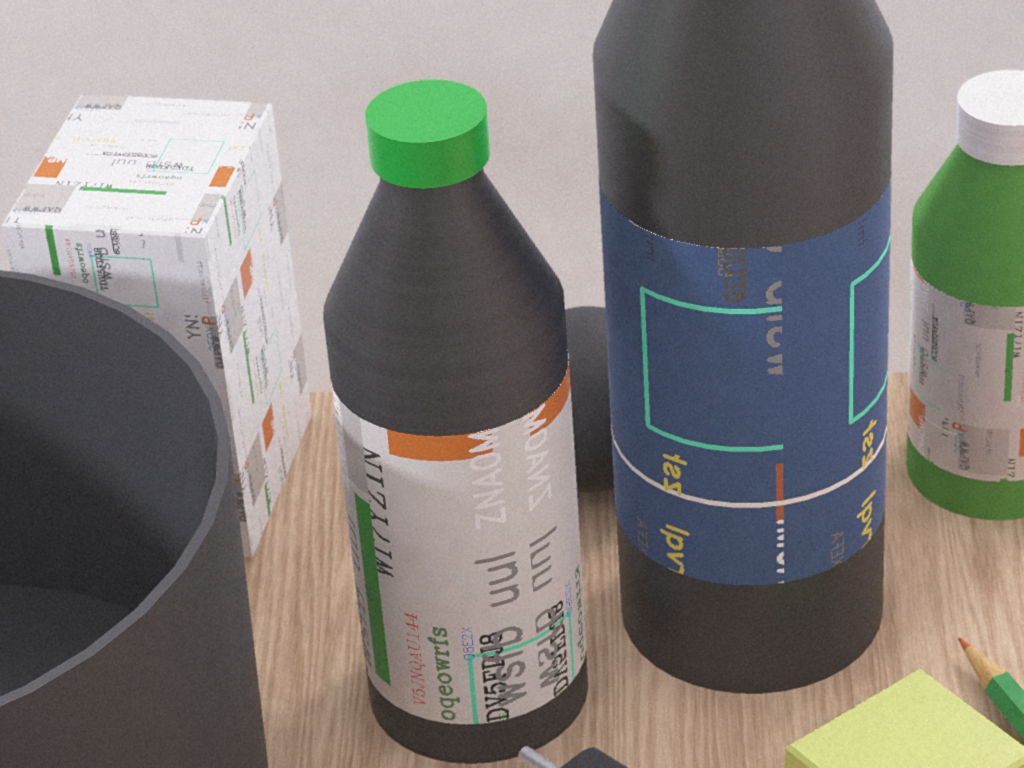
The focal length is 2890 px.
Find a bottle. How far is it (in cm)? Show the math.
Position in the image: (456, 444)
Opposite edges: (336, 429), (571, 413)
Size in the image = √((571 - 336)² + (429 - 413)²) = 236 px
Physical size ≈ 6.1 cm
Distance from the camera = focal length × physical size / size in the image = 2890 × 6.1 / 236 = 74.7 cm
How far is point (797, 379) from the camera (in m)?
0.746
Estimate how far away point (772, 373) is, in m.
0.743
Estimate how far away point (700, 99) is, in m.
0.700
